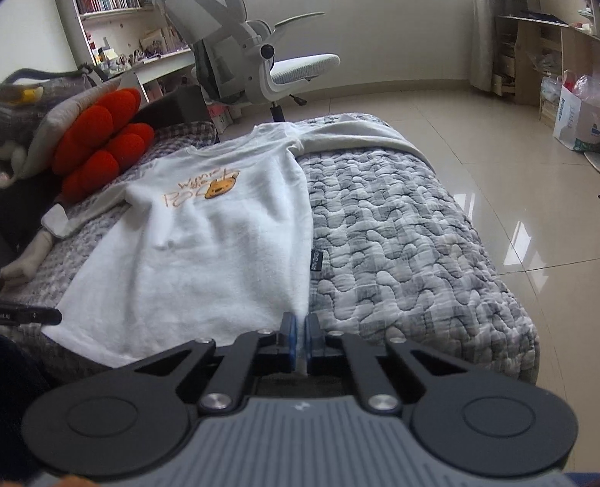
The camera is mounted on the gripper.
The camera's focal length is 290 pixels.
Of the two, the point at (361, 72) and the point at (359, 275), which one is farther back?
point at (361, 72)
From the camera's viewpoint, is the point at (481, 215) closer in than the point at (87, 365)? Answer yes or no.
no
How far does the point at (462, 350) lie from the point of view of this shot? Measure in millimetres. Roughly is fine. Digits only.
172
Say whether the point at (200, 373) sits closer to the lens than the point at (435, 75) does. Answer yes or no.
yes
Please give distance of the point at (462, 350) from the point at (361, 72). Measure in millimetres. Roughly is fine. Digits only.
2373
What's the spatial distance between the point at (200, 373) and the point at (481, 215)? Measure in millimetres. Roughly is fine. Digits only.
968
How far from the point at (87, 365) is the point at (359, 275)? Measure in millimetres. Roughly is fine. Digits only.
319
